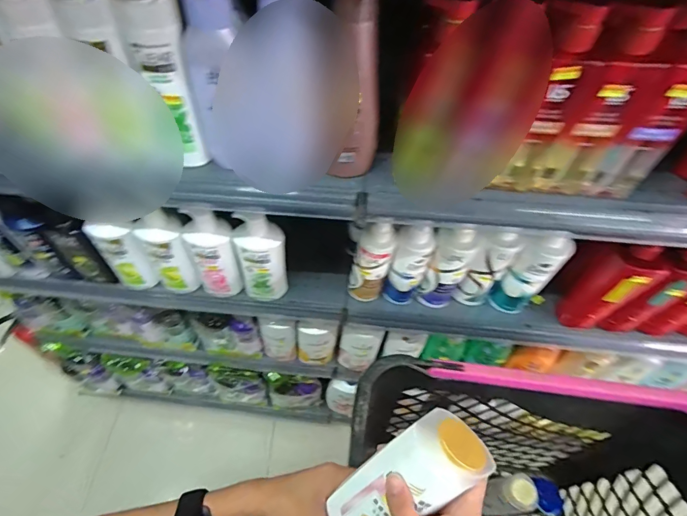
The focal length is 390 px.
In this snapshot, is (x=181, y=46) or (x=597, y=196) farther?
(x=597, y=196)

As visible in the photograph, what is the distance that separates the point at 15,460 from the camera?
55.45 inches

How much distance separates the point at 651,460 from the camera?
0.76 metres

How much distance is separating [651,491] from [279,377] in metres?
0.83

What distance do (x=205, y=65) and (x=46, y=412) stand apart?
5.584 ft

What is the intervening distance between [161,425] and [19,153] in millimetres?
1257

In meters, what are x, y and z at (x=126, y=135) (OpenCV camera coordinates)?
(-0.308, -0.171, 0.534)

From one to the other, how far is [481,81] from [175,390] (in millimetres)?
1290

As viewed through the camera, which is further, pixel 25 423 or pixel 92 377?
pixel 25 423

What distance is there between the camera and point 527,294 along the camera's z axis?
2.639 feet

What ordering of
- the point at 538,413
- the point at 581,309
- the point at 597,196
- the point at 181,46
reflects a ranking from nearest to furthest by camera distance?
1. the point at 181,46
2. the point at 597,196
3. the point at 538,413
4. the point at 581,309

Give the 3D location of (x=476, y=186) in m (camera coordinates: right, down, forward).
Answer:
(0.171, -0.092, 0.553)

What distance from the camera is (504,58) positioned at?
44.3 cm

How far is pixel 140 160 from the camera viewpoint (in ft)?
1.85

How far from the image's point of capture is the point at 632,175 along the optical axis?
55.6 cm

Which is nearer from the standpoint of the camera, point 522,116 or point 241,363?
point 522,116

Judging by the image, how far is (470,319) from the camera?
34.20 inches

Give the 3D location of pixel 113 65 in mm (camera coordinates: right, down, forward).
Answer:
(-278, -228, 457)

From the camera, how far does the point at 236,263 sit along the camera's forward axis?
0.74 metres

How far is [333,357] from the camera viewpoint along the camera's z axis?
3.582ft

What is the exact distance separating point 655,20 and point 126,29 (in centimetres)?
53.4

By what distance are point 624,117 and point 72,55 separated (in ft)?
2.10

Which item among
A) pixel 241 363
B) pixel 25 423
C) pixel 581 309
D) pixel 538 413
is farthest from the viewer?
pixel 25 423
